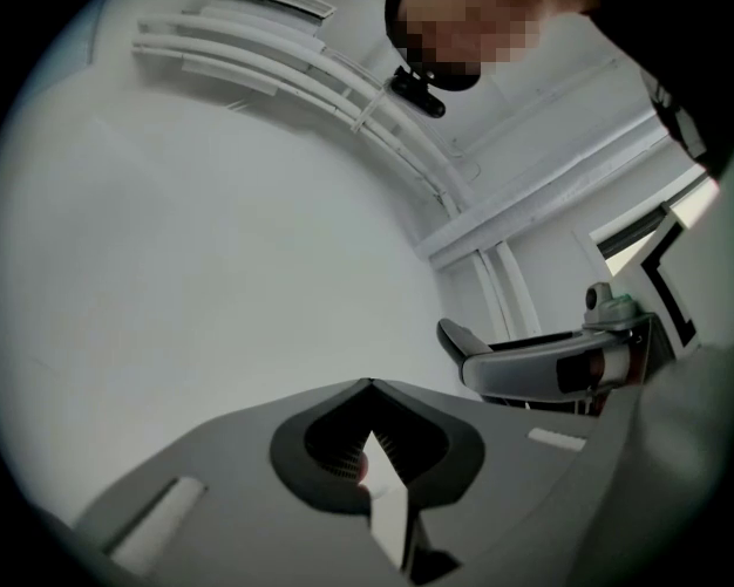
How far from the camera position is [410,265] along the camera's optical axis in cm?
115.3

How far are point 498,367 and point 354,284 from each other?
2.290 ft

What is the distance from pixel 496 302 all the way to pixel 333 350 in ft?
3.511

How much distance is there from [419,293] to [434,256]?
450 millimetres

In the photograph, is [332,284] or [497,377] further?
[332,284]

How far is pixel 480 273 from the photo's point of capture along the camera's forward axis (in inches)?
45.14

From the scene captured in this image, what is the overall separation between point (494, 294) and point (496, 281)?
0.093 meters

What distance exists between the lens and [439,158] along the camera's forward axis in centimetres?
122.6

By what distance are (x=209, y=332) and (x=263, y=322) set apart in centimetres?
15.6

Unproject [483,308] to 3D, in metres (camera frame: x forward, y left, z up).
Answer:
(1.270, -0.936, -0.124)

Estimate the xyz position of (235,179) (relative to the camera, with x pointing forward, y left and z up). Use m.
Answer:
(0.576, 0.561, 0.482)

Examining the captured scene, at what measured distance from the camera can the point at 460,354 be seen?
13.6 cm

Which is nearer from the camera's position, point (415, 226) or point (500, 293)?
point (500, 293)

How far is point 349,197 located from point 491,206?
2.857ft

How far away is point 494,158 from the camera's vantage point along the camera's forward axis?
1243 mm

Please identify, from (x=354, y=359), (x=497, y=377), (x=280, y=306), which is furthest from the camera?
(x=354, y=359)

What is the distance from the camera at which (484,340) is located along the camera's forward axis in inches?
47.37

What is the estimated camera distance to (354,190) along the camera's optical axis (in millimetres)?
1086

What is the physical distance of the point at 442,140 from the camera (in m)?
1.344

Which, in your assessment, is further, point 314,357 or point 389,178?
point 389,178

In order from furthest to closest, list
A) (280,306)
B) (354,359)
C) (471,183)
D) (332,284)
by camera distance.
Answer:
1. (471,183)
2. (332,284)
3. (354,359)
4. (280,306)

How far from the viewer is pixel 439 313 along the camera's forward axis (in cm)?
115.6

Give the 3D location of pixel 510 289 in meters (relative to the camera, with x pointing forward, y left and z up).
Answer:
(1.024, -0.989, 0.024)
